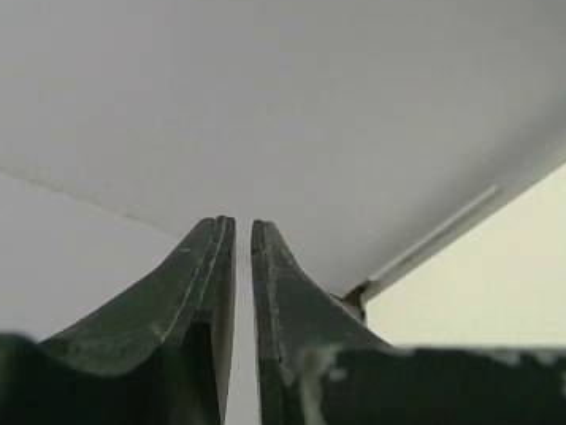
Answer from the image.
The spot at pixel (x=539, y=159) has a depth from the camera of 0.50 metres.
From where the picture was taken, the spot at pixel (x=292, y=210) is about 0.57 metres away.
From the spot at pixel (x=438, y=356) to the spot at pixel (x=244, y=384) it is 0.54 metres.
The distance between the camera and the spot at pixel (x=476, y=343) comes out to 0.48 metres.
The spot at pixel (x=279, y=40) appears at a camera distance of 0.43 metres.
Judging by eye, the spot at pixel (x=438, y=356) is 0.03 metres from the camera.
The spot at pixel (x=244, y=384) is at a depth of 0.55 metres.
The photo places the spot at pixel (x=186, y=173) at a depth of 0.53 metres.
